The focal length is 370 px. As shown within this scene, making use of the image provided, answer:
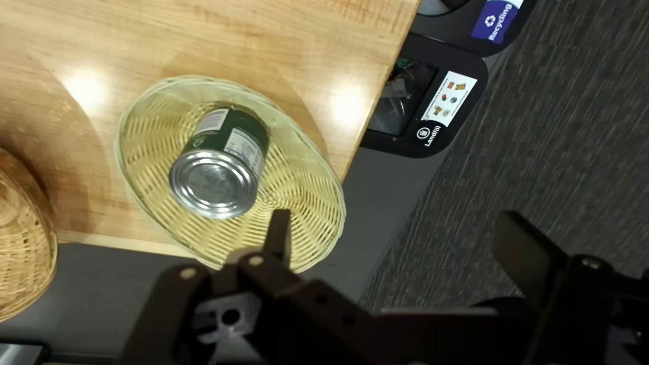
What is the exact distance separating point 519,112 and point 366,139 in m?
0.981

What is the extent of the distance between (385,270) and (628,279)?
6.675ft

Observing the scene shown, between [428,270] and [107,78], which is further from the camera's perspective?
[428,270]

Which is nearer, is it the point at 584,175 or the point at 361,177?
the point at 361,177

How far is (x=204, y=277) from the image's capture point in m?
0.104

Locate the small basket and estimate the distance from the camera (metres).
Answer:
(309, 197), 0.396 metres

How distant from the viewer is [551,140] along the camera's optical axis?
167.6 cm

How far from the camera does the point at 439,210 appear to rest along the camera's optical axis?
1.852 metres

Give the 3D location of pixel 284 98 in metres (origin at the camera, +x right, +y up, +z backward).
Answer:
(-0.037, 0.079, -0.343)

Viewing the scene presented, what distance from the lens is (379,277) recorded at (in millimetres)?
2114

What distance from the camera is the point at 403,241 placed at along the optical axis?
1952 mm

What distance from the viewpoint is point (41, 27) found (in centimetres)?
28.8

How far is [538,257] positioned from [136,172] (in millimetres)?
306

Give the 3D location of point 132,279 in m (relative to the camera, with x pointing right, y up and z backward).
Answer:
(-0.874, -0.435, -1.687)

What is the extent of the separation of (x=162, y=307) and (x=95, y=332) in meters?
2.247

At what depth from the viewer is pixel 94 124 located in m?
0.339

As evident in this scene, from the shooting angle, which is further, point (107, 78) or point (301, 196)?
point (301, 196)

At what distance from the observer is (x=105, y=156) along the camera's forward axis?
1.178 ft
